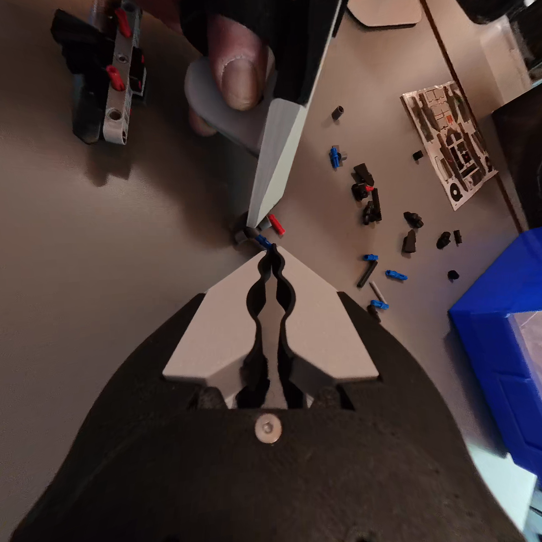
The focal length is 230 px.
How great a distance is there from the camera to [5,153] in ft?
0.34

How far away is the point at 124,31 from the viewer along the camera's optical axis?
114 mm

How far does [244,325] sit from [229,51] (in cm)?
10.4

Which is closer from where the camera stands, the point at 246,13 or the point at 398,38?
the point at 246,13

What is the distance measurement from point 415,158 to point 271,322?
0.25 m

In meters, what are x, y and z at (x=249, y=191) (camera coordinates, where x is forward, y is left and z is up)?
(0.158, 0.015, 0.055)

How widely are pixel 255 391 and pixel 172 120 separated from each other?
6.90 inches

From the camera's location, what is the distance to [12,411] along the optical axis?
0.307 feet

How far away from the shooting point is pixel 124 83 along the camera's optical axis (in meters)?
0.11

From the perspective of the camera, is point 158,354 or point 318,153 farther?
point 318,153

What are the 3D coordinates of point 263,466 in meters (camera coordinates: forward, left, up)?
(0.044, 0.001, -0.038)

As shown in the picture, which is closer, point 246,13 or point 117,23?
point 246,13

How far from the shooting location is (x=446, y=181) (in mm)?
277

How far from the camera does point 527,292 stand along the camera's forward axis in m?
0.20

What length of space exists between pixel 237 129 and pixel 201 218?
0.05 metres

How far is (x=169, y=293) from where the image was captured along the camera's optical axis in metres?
0.13

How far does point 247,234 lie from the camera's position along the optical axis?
0.14 m

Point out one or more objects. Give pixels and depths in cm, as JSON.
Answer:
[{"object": "sticker sheet", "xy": [445, 143], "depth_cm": 29.3}, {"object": "blue pin", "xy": [263, 240], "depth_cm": 14.6}, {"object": "blue bin", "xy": [498, 337], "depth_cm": 19.6}]
